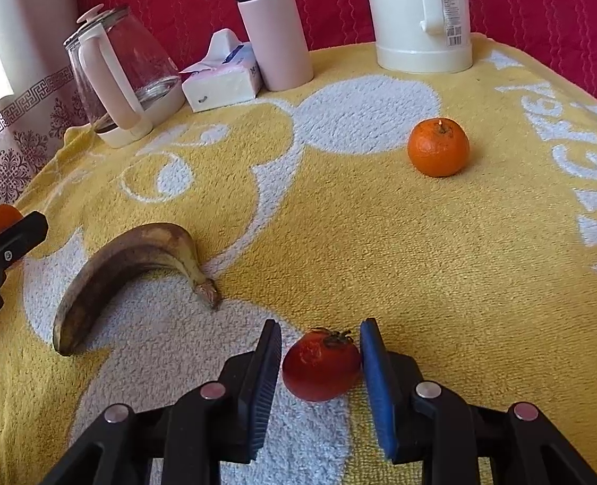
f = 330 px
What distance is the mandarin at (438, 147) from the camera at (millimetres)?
Approximately 175 mm.
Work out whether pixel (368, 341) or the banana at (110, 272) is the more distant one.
The banana at (110, 272).
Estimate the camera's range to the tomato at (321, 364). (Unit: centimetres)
Approximately 10.7 cm.
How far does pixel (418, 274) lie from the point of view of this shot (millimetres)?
Approximately 149 mm.
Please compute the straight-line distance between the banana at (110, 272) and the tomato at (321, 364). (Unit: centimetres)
Approximately 15.2 cm.
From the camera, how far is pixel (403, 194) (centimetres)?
Approximately 18.9 cm.
